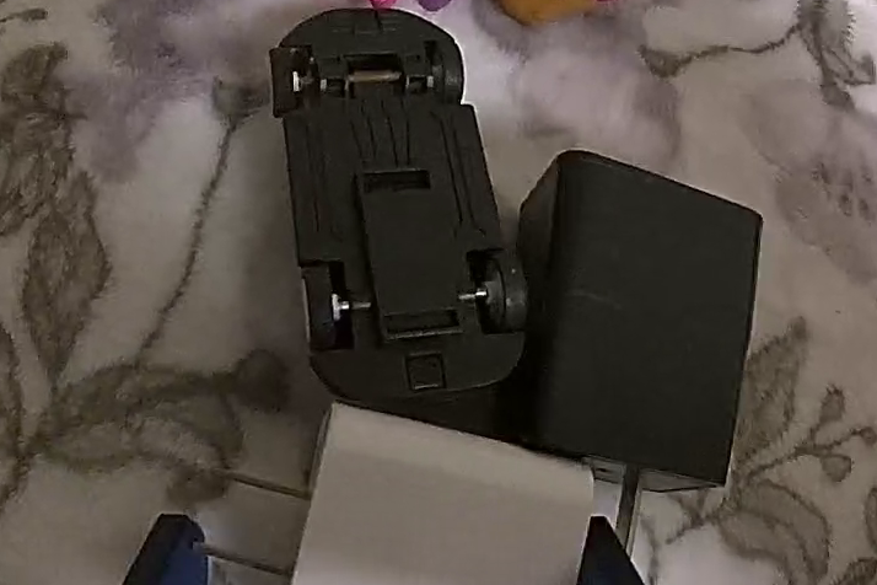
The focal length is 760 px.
the black toy car located at (417, 296) grasp width: 1.3 inches
the black toy car located at (417, 296) z-depth: 4.5 inches
